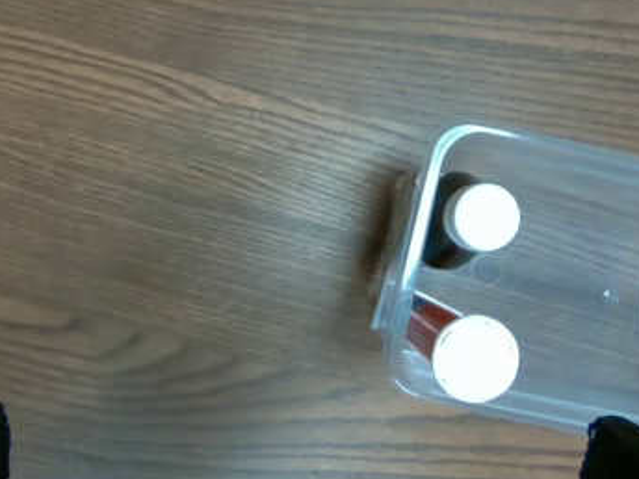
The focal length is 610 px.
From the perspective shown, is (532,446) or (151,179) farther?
(532,446)

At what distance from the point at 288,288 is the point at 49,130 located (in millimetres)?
173

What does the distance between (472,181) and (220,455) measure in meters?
0.223

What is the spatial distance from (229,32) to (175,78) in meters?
0.044

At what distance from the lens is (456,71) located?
1.251ft

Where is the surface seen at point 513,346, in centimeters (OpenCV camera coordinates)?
(7.6, 4.2, 24.3)

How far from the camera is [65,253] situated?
1.169 feet

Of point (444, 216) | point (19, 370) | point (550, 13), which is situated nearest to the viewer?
point (444, 216)

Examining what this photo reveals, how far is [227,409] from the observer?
0.368 m

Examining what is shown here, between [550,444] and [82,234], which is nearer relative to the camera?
[82,234]

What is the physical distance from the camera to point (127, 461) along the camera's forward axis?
36.2 cm

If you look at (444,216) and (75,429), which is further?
(75,429)

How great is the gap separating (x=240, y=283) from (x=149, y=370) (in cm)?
7.6

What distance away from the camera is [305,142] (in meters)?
0.371

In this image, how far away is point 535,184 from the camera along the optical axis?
38.7cm

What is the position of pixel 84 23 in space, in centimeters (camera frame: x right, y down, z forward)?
(-14.3, -13.1, 35.6)

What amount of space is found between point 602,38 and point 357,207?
0.194 meters

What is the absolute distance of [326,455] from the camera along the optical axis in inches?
14.74

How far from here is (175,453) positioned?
1.197 ft

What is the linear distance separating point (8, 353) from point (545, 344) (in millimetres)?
330

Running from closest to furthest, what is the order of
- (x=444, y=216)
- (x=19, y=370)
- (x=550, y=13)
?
(x=444, y=216)
(x=19, y=370)
(x=550, y=13)

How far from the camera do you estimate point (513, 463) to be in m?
0.388

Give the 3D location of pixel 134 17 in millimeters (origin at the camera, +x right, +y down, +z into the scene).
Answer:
(-113, -135, 359)
